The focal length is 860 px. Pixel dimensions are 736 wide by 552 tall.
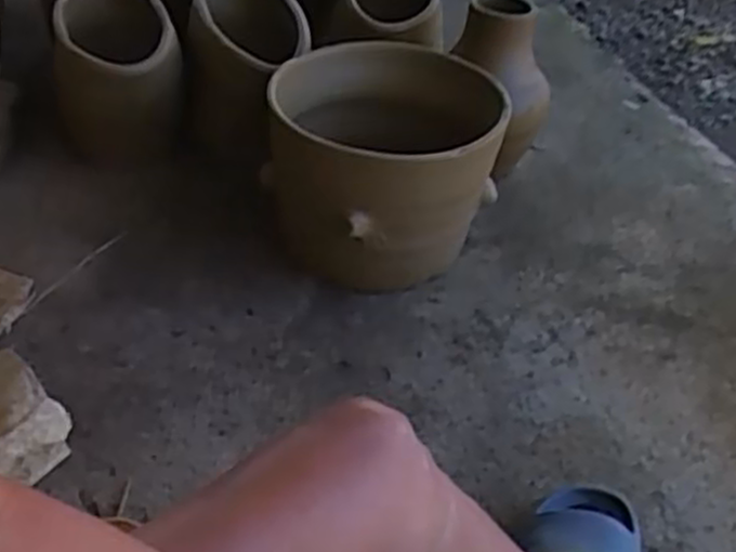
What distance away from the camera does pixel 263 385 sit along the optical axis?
1.029m

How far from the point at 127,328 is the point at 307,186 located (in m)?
0.293

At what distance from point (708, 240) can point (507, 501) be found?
0.629 m

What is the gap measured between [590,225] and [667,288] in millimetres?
156

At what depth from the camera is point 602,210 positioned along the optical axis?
1366mm

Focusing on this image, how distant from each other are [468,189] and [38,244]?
1.998 feet

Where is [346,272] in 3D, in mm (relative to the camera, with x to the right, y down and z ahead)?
(-28, -5, 1133)

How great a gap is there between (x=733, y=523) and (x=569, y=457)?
0.177 meters

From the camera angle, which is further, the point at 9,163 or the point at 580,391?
the point at 9,163

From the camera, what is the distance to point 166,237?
1290 mm

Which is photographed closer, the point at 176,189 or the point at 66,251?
the point at 66,251

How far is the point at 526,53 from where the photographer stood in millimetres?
1306

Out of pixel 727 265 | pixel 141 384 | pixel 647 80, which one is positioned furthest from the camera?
pixel 647 80

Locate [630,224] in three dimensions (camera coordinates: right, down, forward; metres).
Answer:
(0.409, -0.080, 1.361)

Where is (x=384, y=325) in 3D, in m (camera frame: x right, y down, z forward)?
(0.021, 0.063, 1.114)

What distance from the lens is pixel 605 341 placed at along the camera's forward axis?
1.139 meters

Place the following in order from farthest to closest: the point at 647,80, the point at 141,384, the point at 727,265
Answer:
the point at 647,80
the point at 727,265
the point at 141,384

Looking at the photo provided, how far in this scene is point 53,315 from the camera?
3.630ft

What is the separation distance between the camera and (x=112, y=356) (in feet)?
3.446

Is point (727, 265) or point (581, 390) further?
point (727, 265)

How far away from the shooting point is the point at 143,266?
1203mm

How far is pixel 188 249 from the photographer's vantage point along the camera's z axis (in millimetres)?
1252

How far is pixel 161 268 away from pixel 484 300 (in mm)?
448
